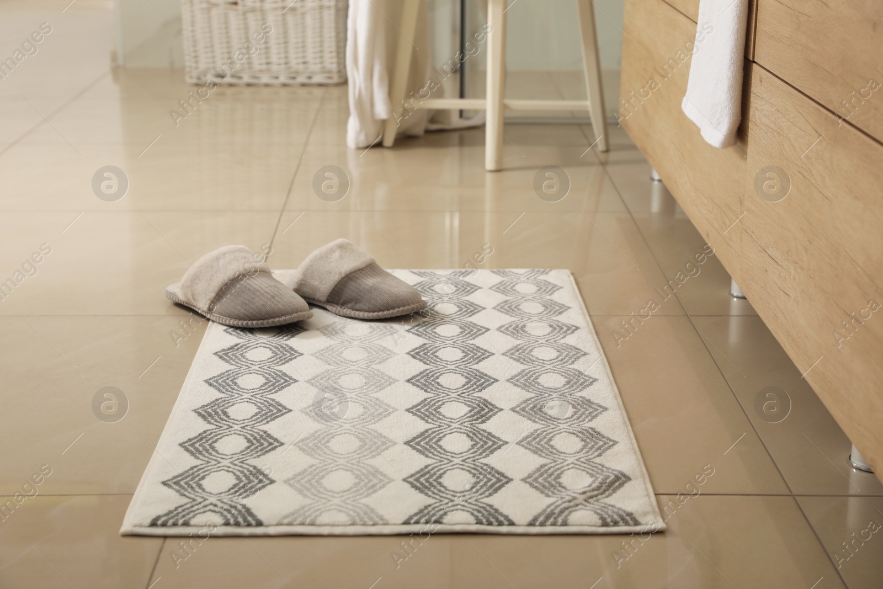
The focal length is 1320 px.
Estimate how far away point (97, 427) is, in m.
1.480
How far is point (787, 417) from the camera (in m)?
1.518
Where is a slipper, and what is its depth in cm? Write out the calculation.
Location: (351, 284)
Edges: (277, 273), (426, 304)
Size in pixels = sqrt((426 - 277)^2 + (304 - 273)^2) = 152 px
Actual size: about 19.8 cm
Depth = focal length * actual size / size in pixels = 1320 * 19.8 / 152 = 171.9 cm
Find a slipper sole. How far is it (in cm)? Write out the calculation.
Location: (241, 320)
Edges: (167, 297), (310, 317)
Size in pixels = sqrt((310 - 167)^2 + (317 - 297)^2) = 144 px
Actual size: about 18.4 cm
Depth = focal length * actual size / size in pixels = 1320 * 18.4 / 144 = 168.7 cm
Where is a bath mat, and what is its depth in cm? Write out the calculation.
Location: (404, 424)
Edges: (157, 446), (620, 402)
Size in pixels = sqrt((620 - 157)^2 + (446 - 402)^2) = 465 px
Actual size: about 51.9 cm
Depth = focal length * actual size / size in pixels = 1320 * 51.9 / 465 = 147.3 cm
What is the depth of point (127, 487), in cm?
138.6
